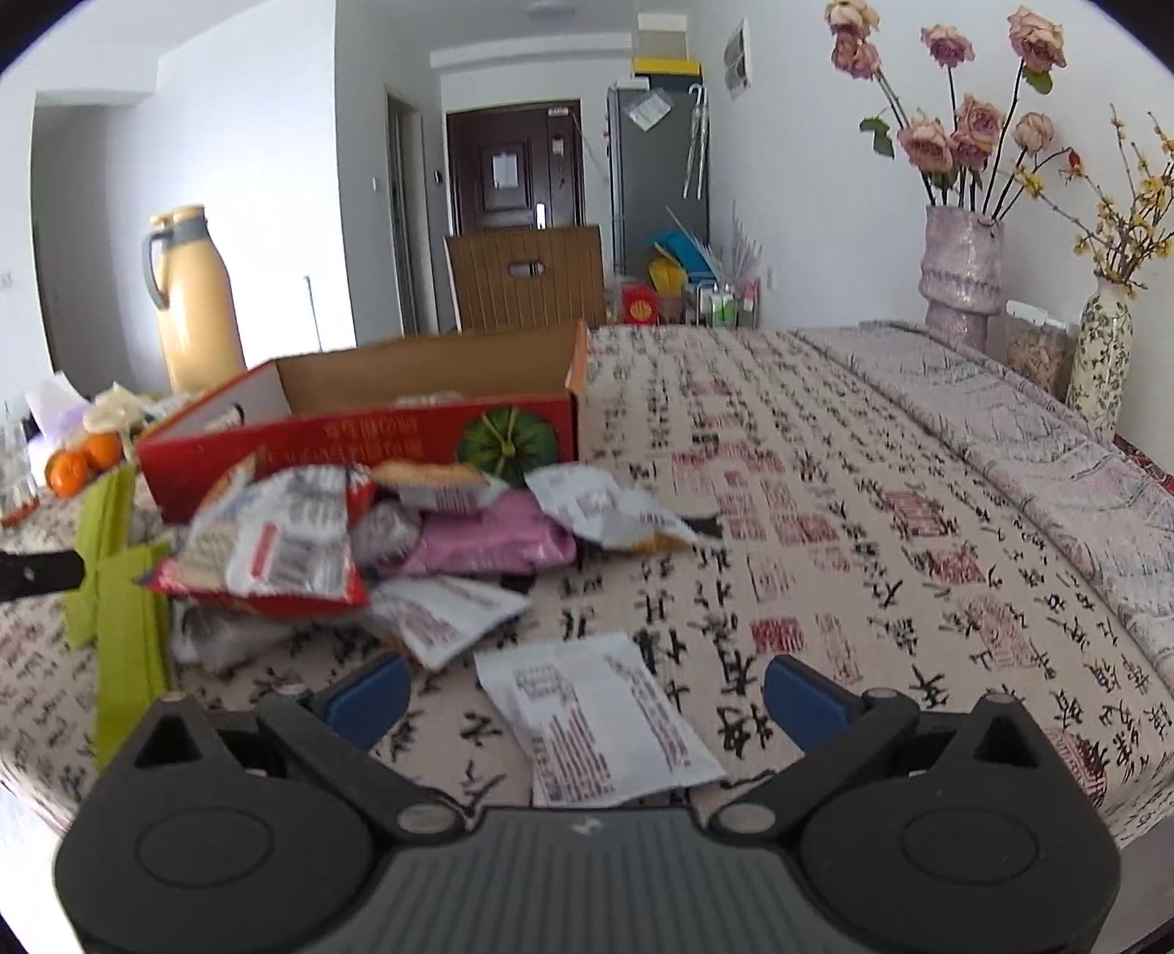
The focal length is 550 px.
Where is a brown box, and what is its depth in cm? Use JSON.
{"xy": [515, 276], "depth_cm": 124.1}
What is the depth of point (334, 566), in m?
0.207
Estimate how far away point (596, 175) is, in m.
4.031
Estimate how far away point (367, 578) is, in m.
0.240
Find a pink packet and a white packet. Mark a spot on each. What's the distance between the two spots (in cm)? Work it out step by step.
Pink packet: at (507, 538), depth ≈ 25.2 cm
White packet: at (609, 514), depth ≈ 25.2 cm
Offset in the image plane ≈ 4.8 cm
Depth offset = 25.2 - 25.2 = 0.0 cm
Distance = sqrt(offset in the image plane^2 + depth offset^2) = sqrt(4.8^2 + 0.0^2) = 4.8 cm
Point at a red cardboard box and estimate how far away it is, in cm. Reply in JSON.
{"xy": [328, 425], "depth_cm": 28.4}
